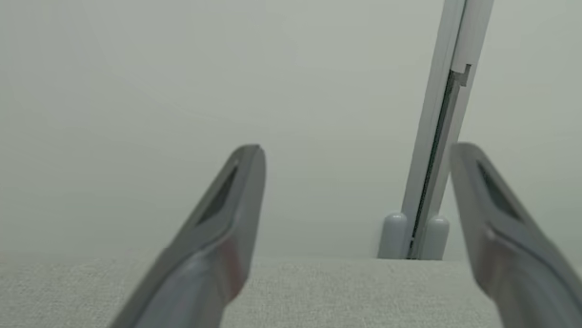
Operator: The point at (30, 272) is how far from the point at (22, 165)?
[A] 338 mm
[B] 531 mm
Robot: [A]
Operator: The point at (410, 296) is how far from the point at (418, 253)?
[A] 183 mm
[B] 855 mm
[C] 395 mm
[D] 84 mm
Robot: [C]
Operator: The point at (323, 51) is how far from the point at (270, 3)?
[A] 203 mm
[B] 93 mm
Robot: [B]
